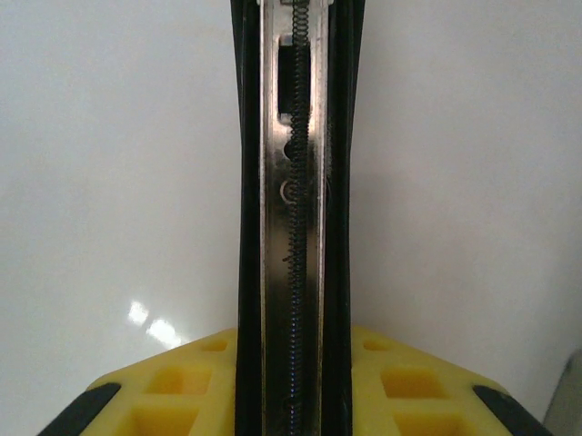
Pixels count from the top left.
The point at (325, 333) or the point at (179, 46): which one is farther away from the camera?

The point at (179, 46)

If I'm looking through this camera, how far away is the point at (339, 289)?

0.071m

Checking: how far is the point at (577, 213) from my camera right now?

0.088m

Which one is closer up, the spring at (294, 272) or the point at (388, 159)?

The spring at (294, 272)

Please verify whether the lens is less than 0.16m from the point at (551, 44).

Yes

